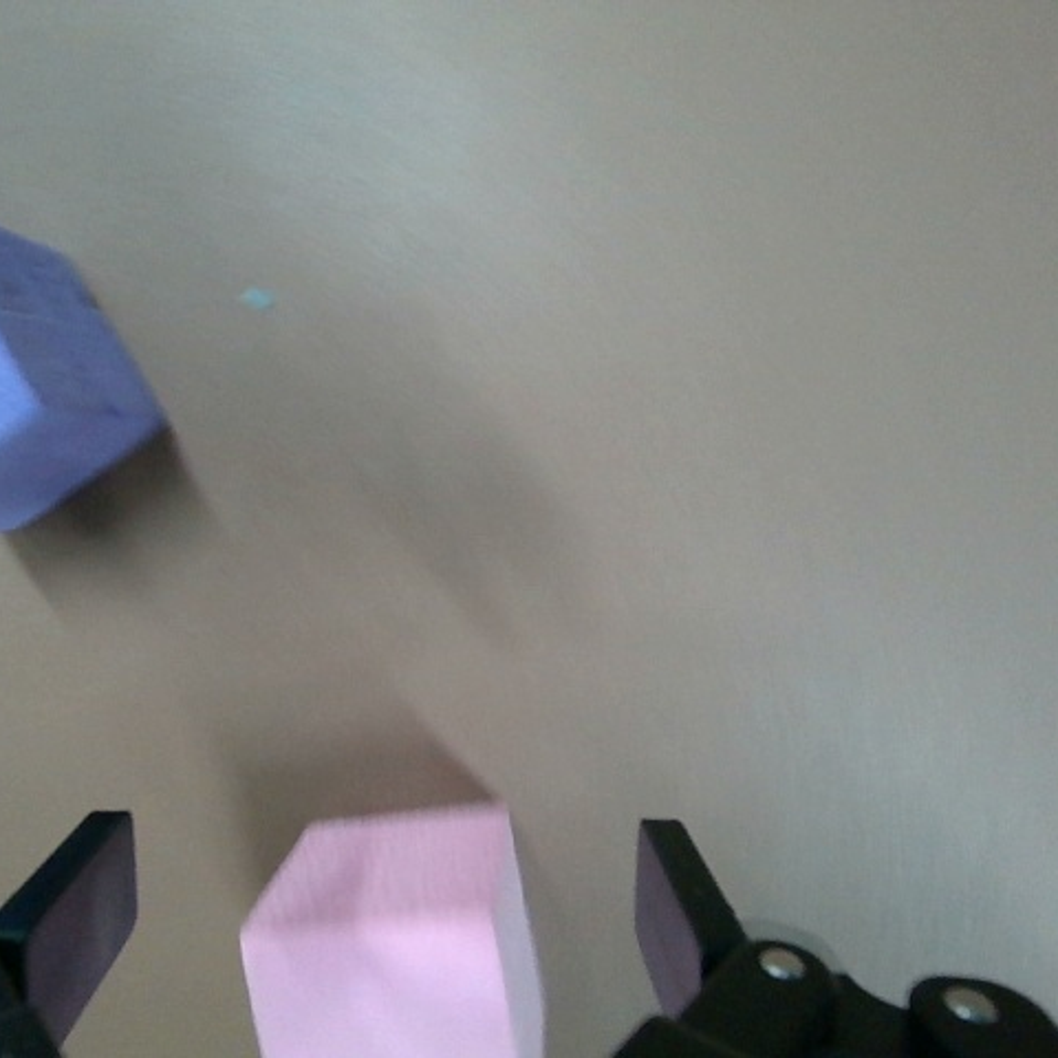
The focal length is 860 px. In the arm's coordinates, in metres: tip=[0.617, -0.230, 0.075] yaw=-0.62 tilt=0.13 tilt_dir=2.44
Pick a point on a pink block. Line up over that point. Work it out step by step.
Pink block: pixel (386, 937)
Going straight down, the gripper lands at: (439, 737)
Offset right in the image ≈ -0.004 m
Offset up in the image ≈ -0.025 m
Image right, in the arm's axes = (cos(yaw), sin(yaw)) = (cos(-0.62), sin(-0.62)) = (0.814, -0.581)
Image up, in the arm's axes = (-sin(yaw), cos(yaw)) = (0.581, 0.814)
Move = offset right × image right + offset up × image up = -0.004 × (0.814, -0.581) + (-0.025) × (0.581, 0.814) = (-0.018, -0.018) m
New position = tip + move = (0.617, -0.230) + (-0.018, -0.018) = (0.599, -0.248) m
Distance to move = √((-0.018)² + (-0.018)²) = 0.025 m
Lined up already (within 0.02 m)? 0.025 ≥ 0.02, so no
